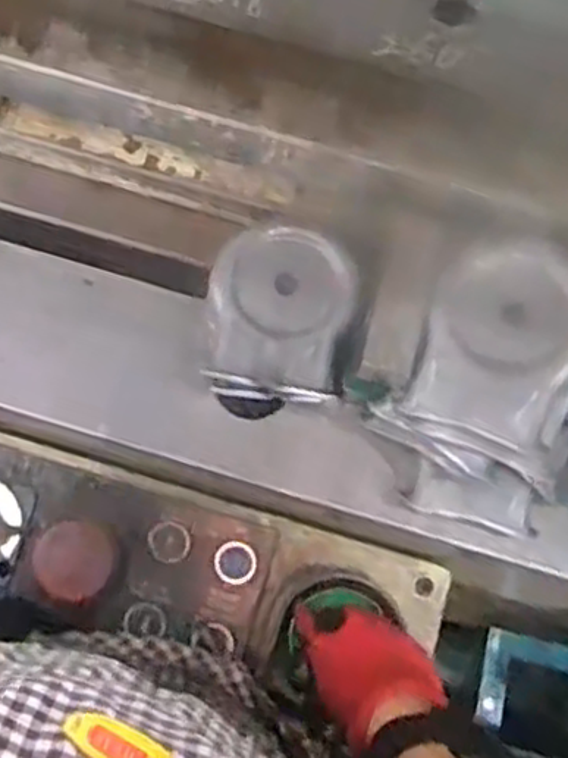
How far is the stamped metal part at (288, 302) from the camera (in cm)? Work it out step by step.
Opposite edges: (279, 224), (280, 401)
Physical span ≈ 11.7 cm
Span in pixels = √((280 - 279)² + (401 - 224)²) = 177 px
Focal length ≈ 960 px
Depth = focal length × physical span / span in pixels = 960 × 11.7 / 177 = 63.5 cm
